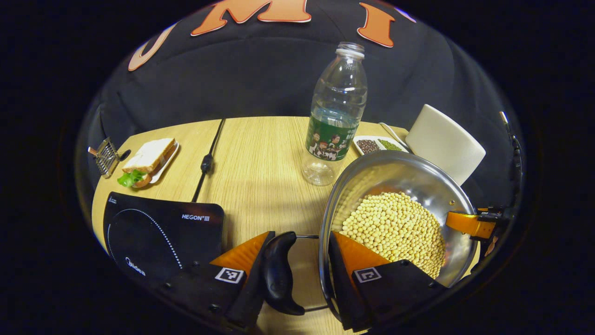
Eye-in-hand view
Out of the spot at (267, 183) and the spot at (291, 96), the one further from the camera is the spot at (291, 96).
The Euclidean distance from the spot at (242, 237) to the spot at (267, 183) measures 98 millimetres.
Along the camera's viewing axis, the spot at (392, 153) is 173 millimetres out.
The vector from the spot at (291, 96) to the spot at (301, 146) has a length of 183 millimetres.
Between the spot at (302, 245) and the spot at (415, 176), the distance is 209 millimetres.
